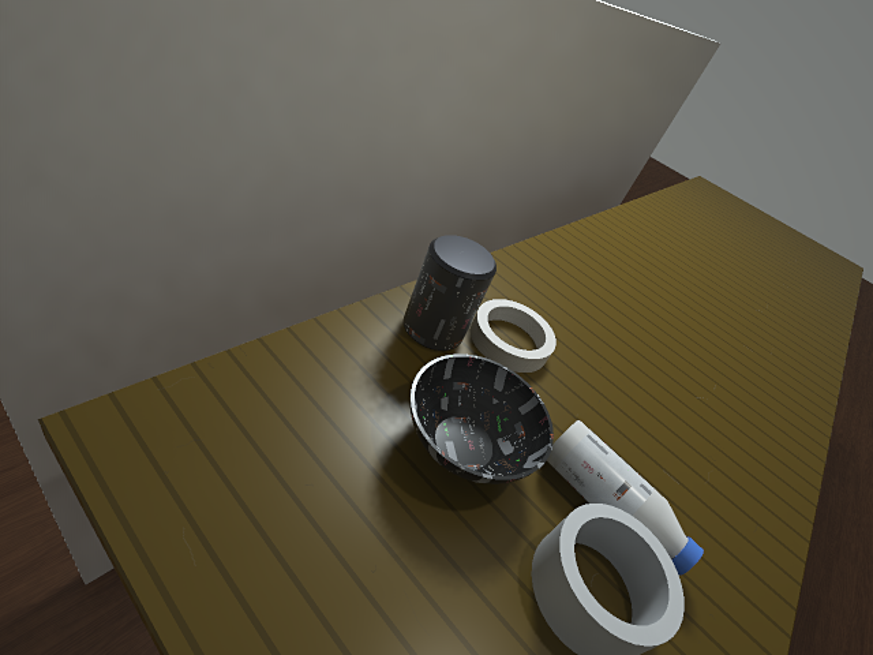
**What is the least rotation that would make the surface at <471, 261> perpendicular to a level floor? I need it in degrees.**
90°

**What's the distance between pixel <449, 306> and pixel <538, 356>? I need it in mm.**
130 mm

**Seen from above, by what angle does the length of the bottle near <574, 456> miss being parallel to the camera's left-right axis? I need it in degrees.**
46°

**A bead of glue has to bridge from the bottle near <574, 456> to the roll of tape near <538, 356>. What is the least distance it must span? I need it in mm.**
93 mm

